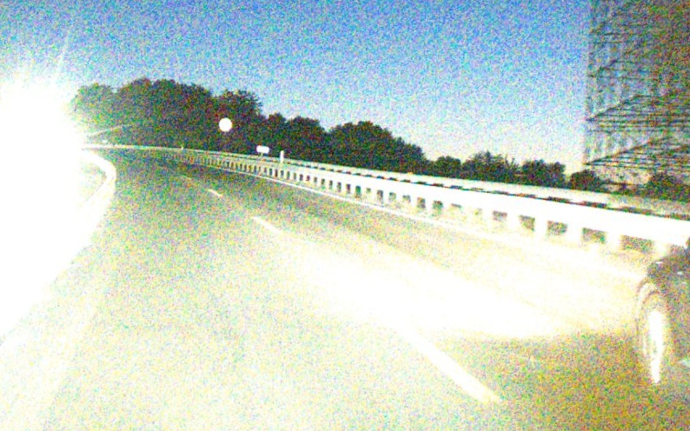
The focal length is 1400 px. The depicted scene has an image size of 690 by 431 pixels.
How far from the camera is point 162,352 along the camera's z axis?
10.4 m

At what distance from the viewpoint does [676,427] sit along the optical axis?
8110 millimetres

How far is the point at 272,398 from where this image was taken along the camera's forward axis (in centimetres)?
861

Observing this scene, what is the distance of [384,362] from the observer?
10.2 meters

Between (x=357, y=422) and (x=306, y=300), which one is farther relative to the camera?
(x=306, y=300)

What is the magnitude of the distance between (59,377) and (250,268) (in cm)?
838

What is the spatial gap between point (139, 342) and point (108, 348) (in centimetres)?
28

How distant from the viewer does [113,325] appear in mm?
11833

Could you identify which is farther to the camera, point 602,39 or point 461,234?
point 602,39

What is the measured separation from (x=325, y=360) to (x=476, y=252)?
11081 millimetres

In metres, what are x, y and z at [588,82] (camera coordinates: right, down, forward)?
(11.57, -6.05, 67.53)

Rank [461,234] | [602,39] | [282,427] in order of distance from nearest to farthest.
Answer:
[282,427] < [461,234] < [602,39]

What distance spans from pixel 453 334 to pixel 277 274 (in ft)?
17.9

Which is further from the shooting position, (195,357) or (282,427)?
(195,357)

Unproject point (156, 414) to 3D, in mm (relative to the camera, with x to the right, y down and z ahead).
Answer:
(-1082, 1086, 8053)

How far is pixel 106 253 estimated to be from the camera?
19.8 m

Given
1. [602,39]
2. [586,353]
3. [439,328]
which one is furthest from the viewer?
[602,39]

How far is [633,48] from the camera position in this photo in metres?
57.6

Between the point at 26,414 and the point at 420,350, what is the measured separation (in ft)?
12.2

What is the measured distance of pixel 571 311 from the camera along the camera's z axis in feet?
44.8

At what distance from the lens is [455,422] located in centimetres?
798

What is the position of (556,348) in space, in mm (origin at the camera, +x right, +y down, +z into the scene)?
(1618, 974, 11002)

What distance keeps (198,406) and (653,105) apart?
48280 millimetres
